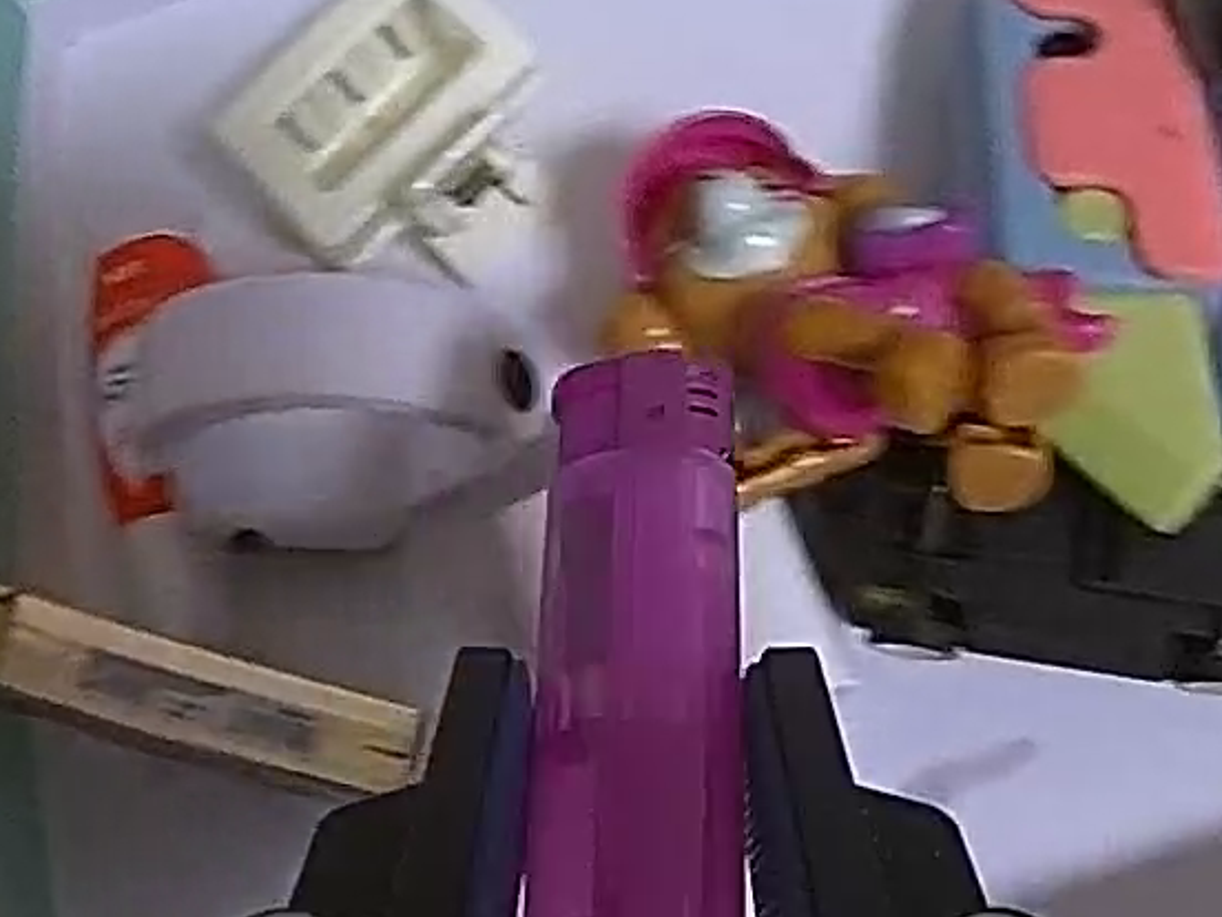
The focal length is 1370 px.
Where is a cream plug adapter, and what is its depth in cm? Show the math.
Location: (386, 96)
Edge pixels: (295, 238), (514, 30)
Size in pixels = √((514 - 295)² + (238 - 30)²) = 302 px
Real size ≈ 5.1 cm
Depth = focal length × real size / size in pixels = 1370 × 5.1 / 302 = 23.1 cm
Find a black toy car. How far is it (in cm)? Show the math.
Location: (1081, 574)
Edge pixels: (1048, 667), (1069, 466)
Size in pixels = √((1069 - 1048)² + (667 - 466)²) = 202 px
Real size ≈ 2.8 cm
Depth = focal length × real size / size in pixels = 1370 × 2.8 / 202 = 19.0 cm
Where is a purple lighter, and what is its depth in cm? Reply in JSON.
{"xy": [627, 765], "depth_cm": 11.8}
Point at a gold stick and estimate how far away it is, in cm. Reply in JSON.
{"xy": [151, 687], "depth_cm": 18.4}
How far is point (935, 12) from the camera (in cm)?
24.4
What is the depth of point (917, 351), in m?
0.16
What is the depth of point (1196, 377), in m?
0.18
